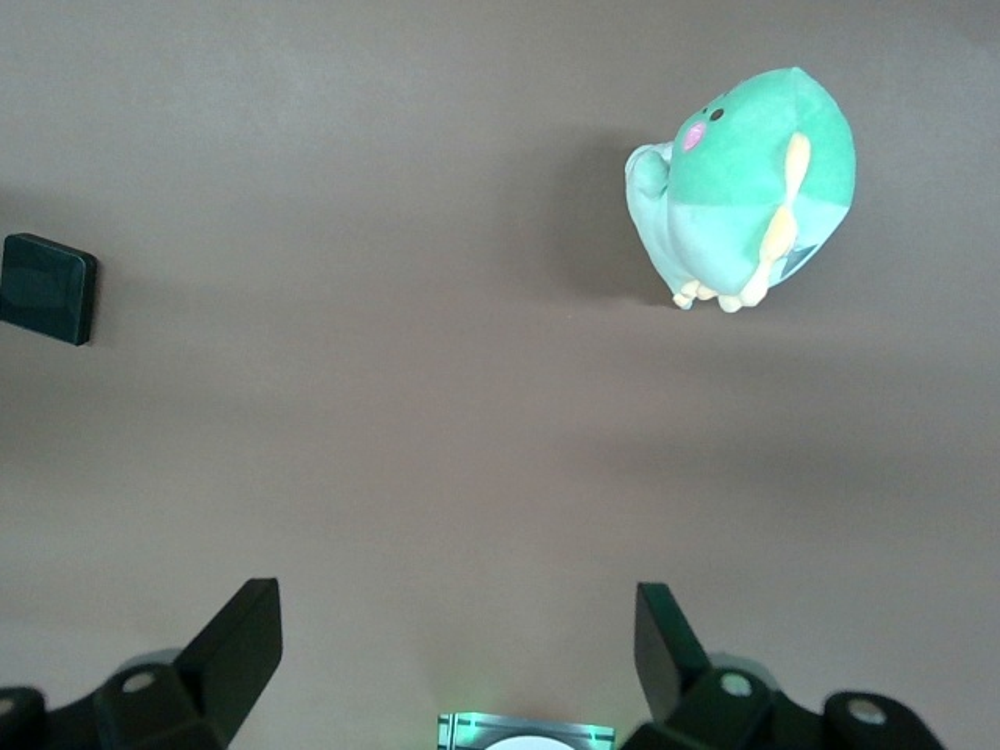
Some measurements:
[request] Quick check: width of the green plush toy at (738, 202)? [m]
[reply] 0.11m.
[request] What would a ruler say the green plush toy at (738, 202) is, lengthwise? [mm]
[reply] 163mm.
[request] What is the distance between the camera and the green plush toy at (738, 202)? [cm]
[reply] 33cm.
